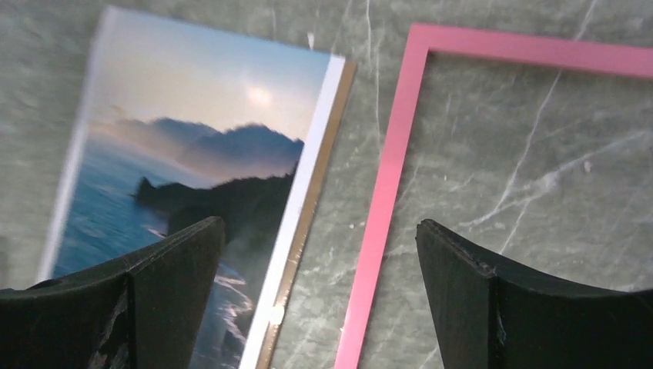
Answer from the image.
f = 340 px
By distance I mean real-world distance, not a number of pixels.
d(point column 71, row 124, point column 479, row 121):
461 millimetres.
distance camera to point column 442, row 231:
122 millimetres.
point column 222, row 297 range from camera:
348 millimetres.
estimated depth of point column 585, row 344:
54 millimetres.
depth offset point column 71, row 124 relative to point column 621, row 88:
130 millimetres.
point column 542, row 134 depth value:
285 millimetres.
distance from camera to point column 479, row 121:
297 millimetres.
